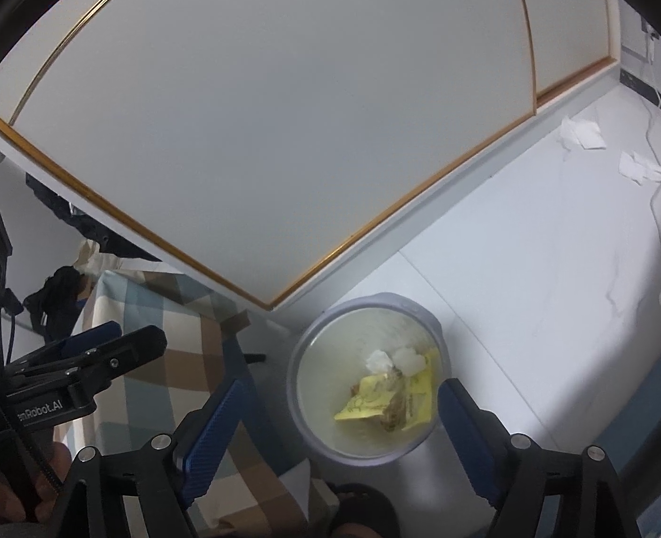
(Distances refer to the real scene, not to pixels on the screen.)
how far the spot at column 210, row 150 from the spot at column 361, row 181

24.4 cm

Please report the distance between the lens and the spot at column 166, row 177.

30.9 cm

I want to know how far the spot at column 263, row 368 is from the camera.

65.7 cm

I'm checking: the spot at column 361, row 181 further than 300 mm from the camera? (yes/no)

yes

